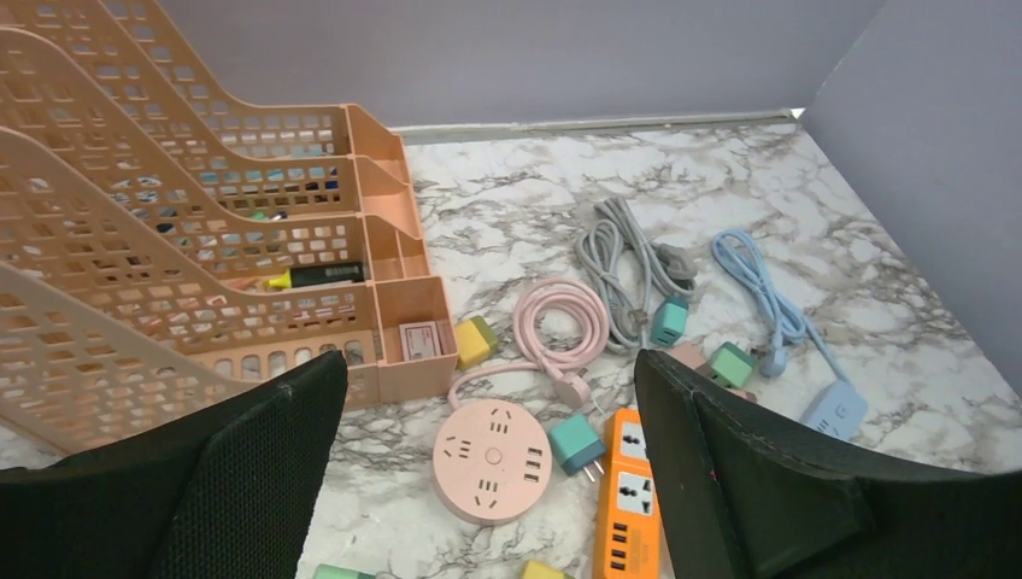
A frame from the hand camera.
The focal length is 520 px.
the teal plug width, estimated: 4.7 centimeters
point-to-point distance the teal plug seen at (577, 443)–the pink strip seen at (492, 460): 8.4 centimeters
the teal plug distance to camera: 49.3 centimeters
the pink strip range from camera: 46.7 centimeters
